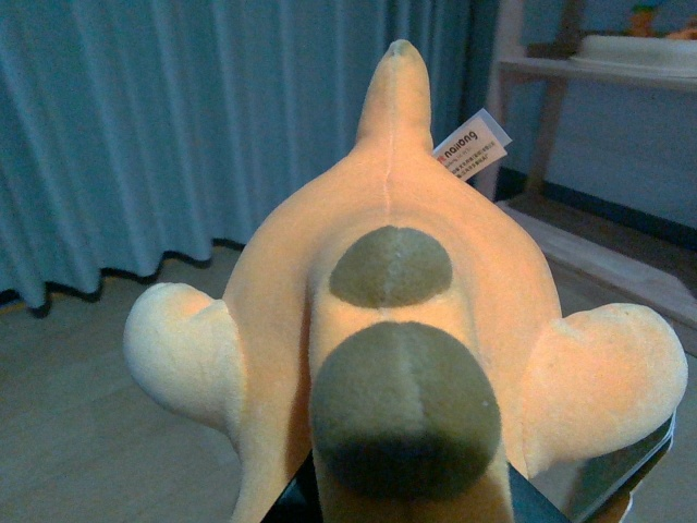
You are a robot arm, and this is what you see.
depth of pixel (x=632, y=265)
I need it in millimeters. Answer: Pixel (x=632, y=265) sits about 1022 mm away.
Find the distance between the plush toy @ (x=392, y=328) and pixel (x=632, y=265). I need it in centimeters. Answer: Just about 116.5 cm.
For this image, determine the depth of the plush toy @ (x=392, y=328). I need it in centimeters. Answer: That's 6.7 cm.
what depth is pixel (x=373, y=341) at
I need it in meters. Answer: Maybe 0.066 m.
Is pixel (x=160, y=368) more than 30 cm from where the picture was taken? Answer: No
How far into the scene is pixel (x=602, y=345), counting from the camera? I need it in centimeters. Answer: It's about 12.2 cm away.
